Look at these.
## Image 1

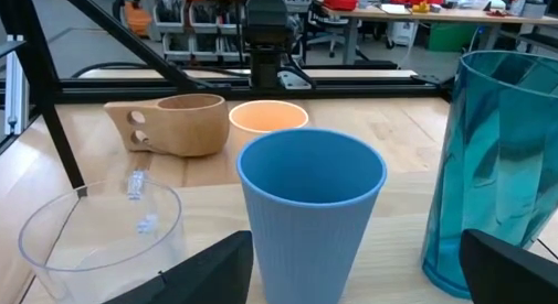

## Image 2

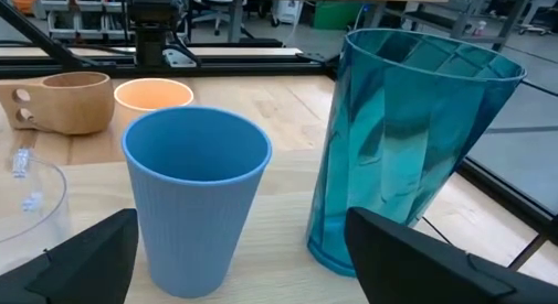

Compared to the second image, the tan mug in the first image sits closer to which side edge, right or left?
Right.
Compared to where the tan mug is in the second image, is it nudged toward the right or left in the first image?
Right.
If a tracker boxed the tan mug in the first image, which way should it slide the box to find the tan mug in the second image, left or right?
Left.
